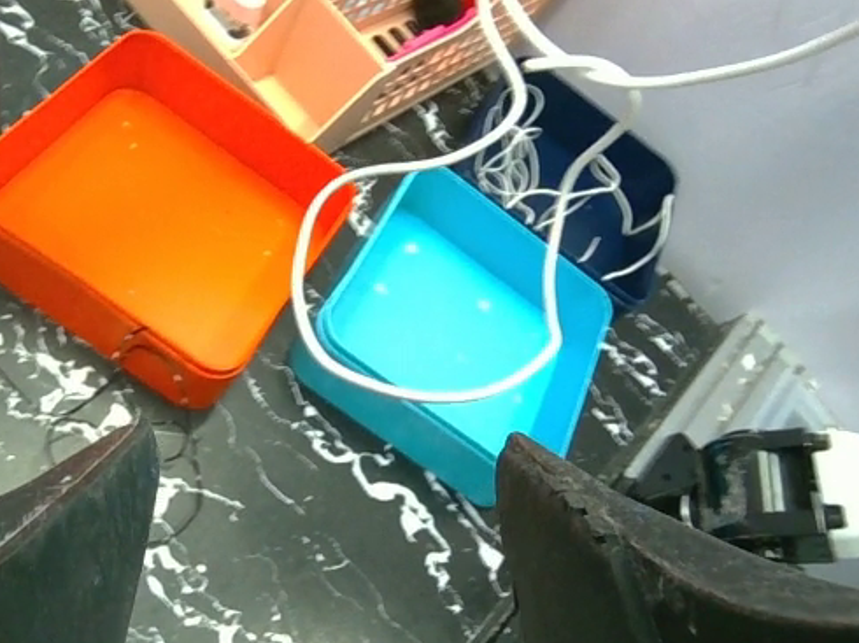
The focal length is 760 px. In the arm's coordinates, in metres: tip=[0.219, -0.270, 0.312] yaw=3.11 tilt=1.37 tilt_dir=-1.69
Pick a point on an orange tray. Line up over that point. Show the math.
Orange tray: pixel (141, 190)
Going straight down, the gripper lands at: (86, 627)
Gap right in the image ≈ -0.007 m, ignoring height (the point only appears right of the landing spot because of the viewpoint)
Gap up in the image ≈ 0.275 m
Image right, in the arm's axes = (cos(yaw), sin(yaw)) = (cos(3.11), sin(3.11)) = (-1.000, 0.032)
Image up, in the arm's axes = (-sin(yaw), cos(yaw)) = (-0.032, -1.000)
Move = gap right × image right + gap up × image up = -0.007 × (-1.000, 0.032) + 0.275 × (-0.032, -1.000) = (-0.002, -0.275) m
Target = tip + move = (0.219, -0.270) + (-0.002, -0.275) = (0.217, -0.545) m
Distance to move = √((-0.002)² + (-0.275)²) = 0.275 m
Lined up to begin with (within 0.02 m)? 0.275 ≥ 0.02, so no
